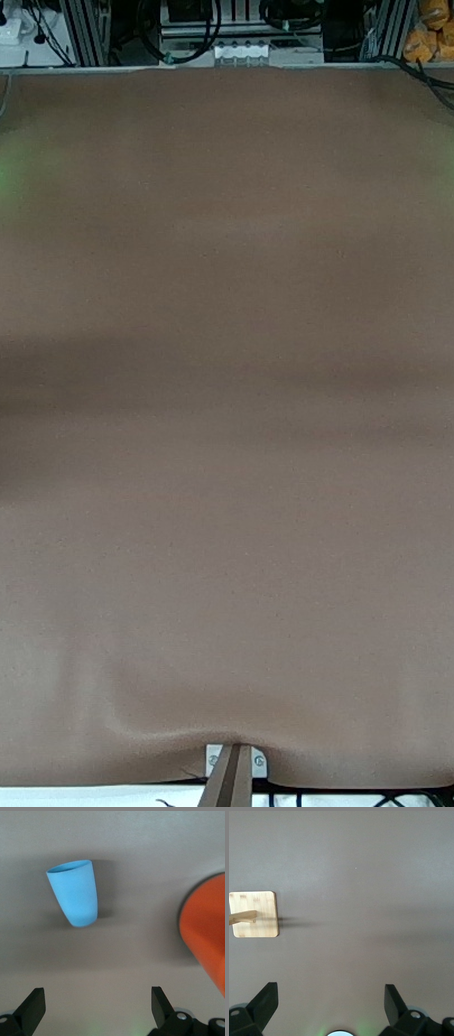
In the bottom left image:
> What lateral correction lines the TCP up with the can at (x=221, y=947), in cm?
right by 15.3
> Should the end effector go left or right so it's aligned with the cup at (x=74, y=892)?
left
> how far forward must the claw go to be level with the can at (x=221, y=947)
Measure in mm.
68
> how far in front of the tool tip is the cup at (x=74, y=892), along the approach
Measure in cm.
15.2
